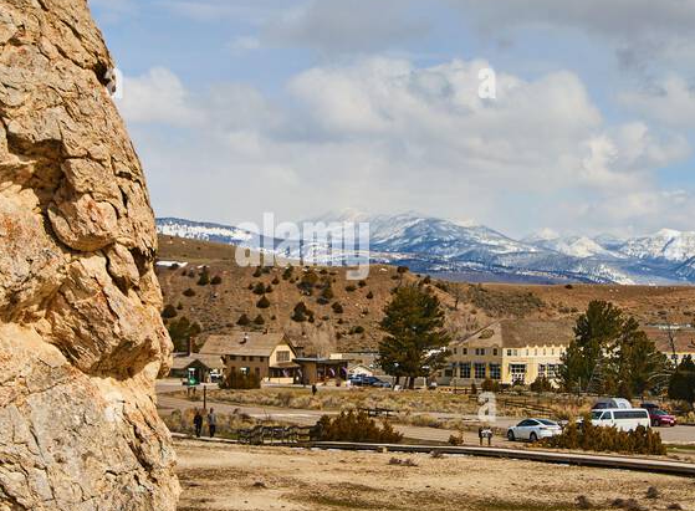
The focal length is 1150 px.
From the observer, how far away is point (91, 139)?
14038 mm

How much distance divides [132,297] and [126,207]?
114 cm

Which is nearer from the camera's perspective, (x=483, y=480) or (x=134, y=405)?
(x=134, y=405)

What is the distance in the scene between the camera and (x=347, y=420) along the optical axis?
177 feet

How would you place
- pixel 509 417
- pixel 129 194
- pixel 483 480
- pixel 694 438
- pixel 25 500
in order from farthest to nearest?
pixel 509 417
pixel 694 438
pixel 483 480
pixel 129 194
pixel 25 500

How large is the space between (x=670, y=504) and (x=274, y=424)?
30.2 m

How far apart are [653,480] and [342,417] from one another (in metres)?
19.7

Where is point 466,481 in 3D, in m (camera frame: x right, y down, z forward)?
(3.93, 7.48, 37.99)

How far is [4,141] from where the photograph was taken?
13219 mm

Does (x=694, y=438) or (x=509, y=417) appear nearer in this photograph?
(x=694, y=438)

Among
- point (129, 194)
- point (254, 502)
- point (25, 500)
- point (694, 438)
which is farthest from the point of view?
point (694, 438)

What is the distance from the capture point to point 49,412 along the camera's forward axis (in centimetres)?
1286

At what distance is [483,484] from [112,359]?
25.2 metres

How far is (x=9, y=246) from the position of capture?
13.0m

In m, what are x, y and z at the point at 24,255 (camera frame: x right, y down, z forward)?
(-3.72, 0.00, 13.15)

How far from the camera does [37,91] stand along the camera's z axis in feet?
44.6

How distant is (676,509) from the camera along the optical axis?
102ft

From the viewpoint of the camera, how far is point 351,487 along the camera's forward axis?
3575 centimetres

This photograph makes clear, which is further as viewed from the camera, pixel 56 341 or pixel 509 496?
pixel 509 496

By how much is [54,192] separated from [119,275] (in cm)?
131

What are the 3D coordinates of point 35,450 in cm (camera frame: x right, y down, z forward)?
(-344, 215, 1252)

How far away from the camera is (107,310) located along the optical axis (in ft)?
45.5

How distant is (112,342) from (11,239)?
1769mm
